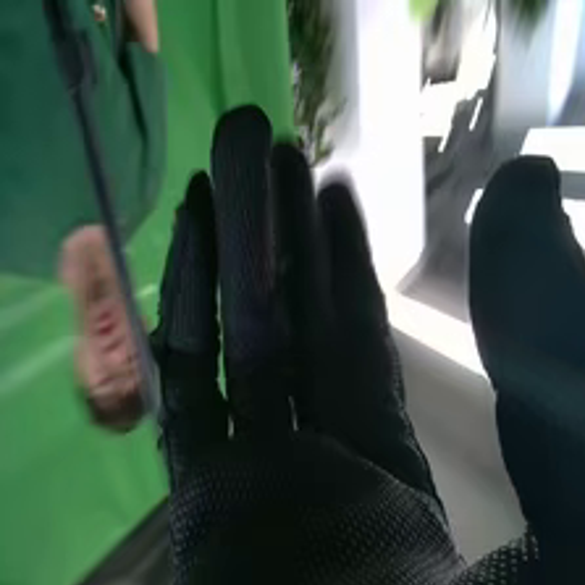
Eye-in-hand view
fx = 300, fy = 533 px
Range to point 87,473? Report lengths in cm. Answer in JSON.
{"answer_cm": 120.2}
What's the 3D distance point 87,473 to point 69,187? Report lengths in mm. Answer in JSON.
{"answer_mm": 812}
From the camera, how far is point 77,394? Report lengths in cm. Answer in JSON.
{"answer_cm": 114.8}
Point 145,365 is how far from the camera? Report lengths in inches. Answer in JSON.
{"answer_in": 15.0}
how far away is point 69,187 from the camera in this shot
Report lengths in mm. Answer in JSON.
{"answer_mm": 691}
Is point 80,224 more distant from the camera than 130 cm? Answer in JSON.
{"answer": false}
